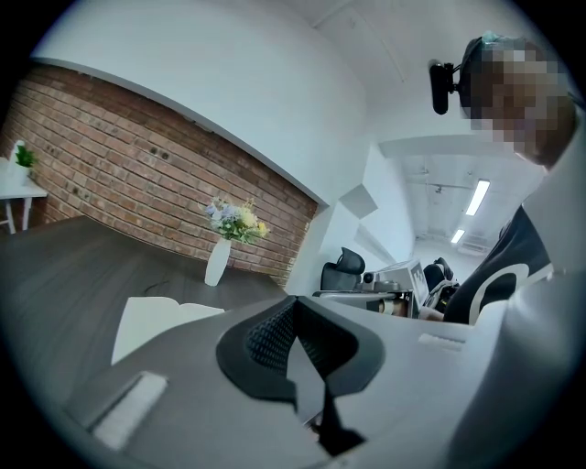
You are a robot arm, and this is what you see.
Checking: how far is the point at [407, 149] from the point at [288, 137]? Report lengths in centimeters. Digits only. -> 103.1
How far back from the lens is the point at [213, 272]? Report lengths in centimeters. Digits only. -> 50.7
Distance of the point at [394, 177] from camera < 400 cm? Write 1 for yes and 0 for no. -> 1
